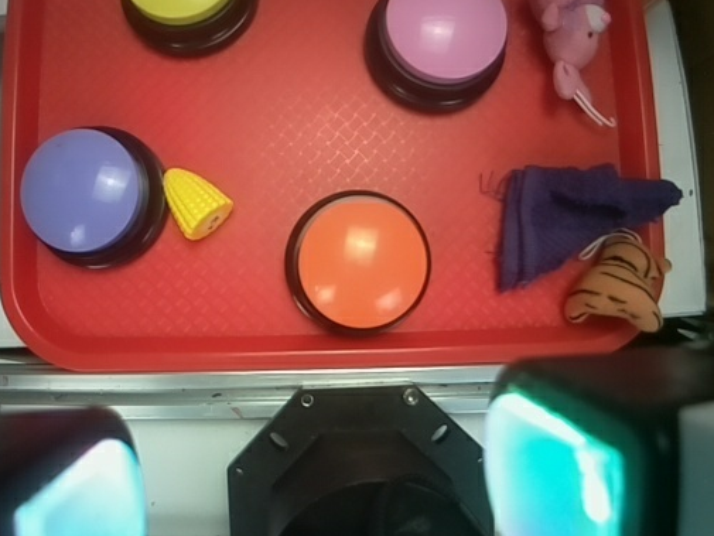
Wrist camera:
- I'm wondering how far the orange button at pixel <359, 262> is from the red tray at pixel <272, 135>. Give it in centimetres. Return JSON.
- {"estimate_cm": 10.3}
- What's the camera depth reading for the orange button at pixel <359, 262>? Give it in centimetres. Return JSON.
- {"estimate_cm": 25.5}
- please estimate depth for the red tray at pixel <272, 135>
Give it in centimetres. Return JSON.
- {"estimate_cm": 28.8}
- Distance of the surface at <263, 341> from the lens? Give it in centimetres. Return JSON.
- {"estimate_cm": 28.0}
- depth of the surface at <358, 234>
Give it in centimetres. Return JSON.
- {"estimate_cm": 25.5}
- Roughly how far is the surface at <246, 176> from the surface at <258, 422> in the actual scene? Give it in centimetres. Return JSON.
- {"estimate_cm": 15.2}
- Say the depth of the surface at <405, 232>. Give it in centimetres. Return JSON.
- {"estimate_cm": 25.8}
